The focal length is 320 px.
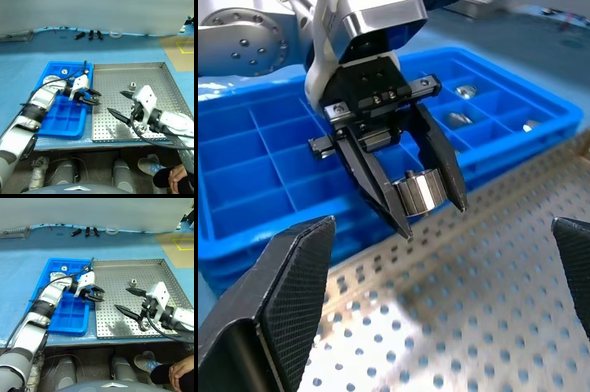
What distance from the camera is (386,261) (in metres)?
0.240

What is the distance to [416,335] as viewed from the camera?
21.4 cm

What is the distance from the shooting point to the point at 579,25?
75.9 centimetres

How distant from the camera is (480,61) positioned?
1.360 feet

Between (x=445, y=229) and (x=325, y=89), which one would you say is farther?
(x=445, y=229)

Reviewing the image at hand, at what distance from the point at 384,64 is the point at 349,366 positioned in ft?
0.638

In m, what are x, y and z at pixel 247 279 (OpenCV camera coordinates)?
(-0.031, 0.017, 0.067)

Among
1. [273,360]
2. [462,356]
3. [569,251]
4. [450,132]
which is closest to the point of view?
[273,360]

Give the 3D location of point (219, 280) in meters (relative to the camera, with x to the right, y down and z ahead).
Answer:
(-0.110, 0.053, 0.205)

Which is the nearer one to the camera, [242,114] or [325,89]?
[325,89]

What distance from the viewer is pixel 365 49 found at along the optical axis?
0.612 feet

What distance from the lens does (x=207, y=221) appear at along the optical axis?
23.4 centimetres

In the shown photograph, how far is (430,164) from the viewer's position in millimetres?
229

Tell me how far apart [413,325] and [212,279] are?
13.2 cm

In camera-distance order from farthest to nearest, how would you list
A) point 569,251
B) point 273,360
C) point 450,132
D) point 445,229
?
point 450,132, point 445,229, point 569,251, point 273,360

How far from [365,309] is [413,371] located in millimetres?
52

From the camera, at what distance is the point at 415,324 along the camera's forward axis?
0.719 feet

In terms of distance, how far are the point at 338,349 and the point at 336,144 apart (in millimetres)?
134

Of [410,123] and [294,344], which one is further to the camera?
[410,123]

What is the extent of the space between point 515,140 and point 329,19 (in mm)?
185

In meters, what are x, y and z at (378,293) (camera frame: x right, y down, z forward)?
(-0.011, 0.071, 0.234)

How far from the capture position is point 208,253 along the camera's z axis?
0.192m

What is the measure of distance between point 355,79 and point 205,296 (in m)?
0.188
